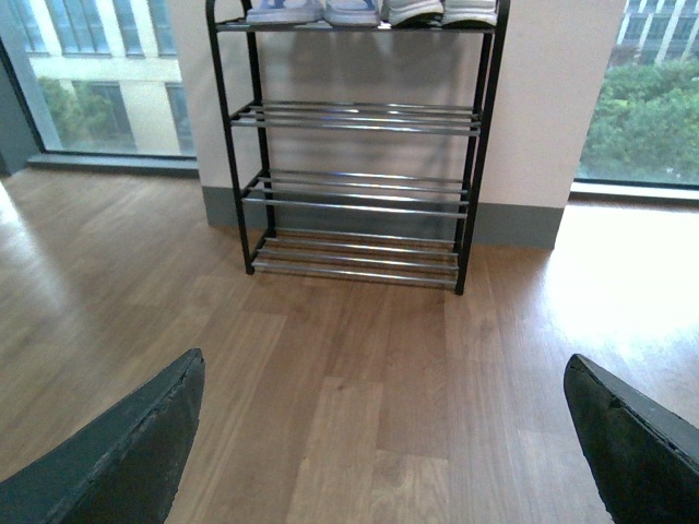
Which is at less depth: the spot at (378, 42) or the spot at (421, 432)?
spot at (421, 432)
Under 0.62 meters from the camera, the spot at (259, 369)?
No
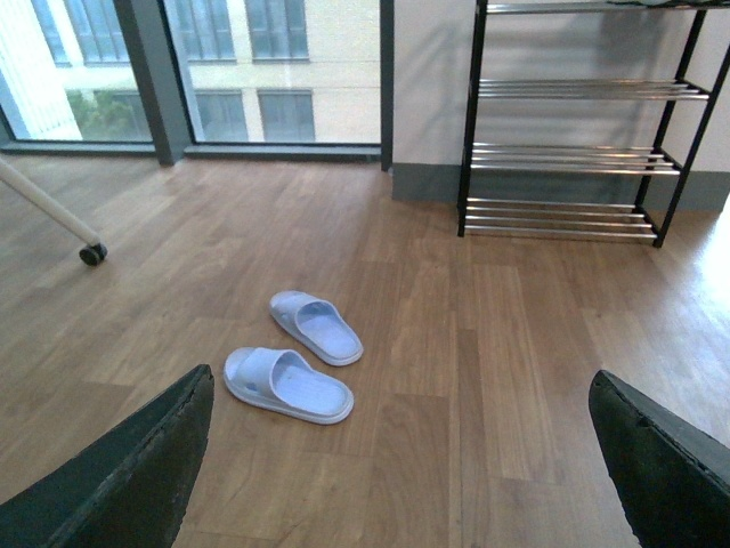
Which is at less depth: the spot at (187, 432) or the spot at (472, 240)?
spot at (187, 432)
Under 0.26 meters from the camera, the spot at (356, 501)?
No
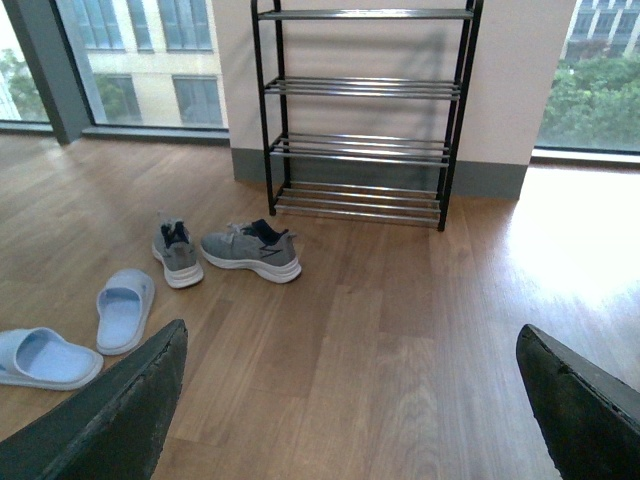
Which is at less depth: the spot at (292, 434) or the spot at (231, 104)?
spot at (292, 434)
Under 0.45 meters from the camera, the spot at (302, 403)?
No
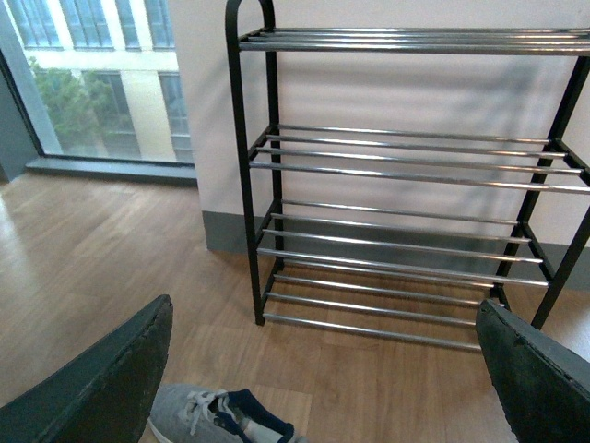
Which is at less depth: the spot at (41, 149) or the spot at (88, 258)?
spot at (88, 258)
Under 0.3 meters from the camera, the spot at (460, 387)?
No
